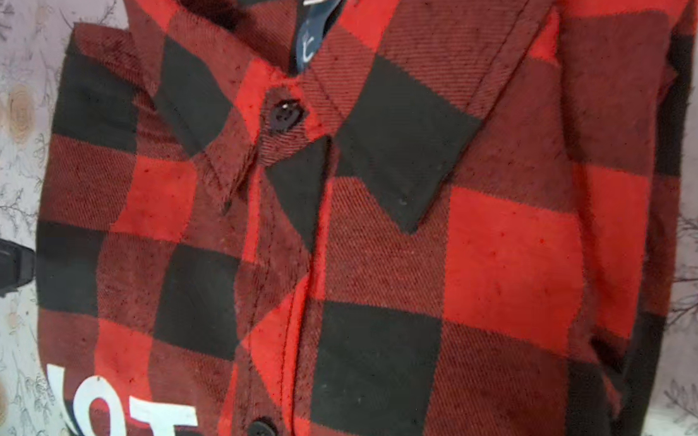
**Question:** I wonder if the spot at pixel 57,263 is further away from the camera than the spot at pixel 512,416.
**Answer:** yes

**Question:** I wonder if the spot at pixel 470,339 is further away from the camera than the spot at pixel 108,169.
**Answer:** no

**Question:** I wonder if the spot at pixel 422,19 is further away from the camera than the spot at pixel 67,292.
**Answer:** no

